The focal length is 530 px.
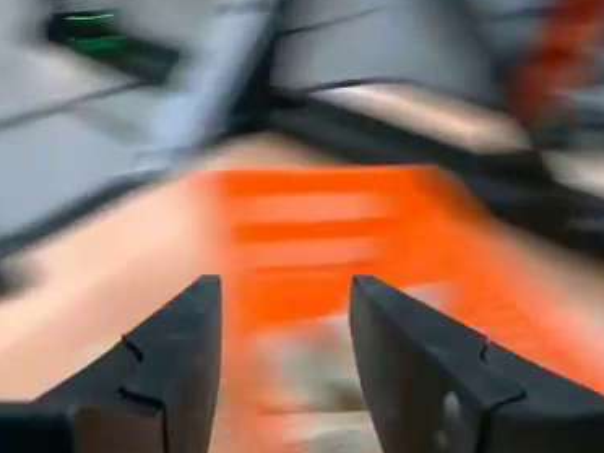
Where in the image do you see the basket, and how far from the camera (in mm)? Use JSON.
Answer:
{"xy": [351, 228], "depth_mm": 258}

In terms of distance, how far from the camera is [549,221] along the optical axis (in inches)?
13.21

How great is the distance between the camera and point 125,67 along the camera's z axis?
454 millimetres

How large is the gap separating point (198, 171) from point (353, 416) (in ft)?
0.652

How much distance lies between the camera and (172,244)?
0.281 meters

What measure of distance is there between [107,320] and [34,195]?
0.118 metres

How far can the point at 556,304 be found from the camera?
290 mm

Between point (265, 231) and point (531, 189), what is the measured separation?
0.626 ft

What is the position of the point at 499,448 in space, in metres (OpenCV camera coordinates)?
(0.021, 0.024, 0.061)

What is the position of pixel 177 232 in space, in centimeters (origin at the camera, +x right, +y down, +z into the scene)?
(-7.1, 0.4, 28.9)

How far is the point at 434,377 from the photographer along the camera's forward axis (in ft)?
0.242

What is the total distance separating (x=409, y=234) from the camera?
0.265 meters

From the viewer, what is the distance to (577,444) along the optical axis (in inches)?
1.96

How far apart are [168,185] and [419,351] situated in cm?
27.5

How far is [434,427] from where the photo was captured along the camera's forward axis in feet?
0.245

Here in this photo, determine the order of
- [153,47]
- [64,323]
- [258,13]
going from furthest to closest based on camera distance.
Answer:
[153,47], [258,13], [64,323]

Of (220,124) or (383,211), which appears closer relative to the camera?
(383,211)

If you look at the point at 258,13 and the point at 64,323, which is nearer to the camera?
the point at 64,323
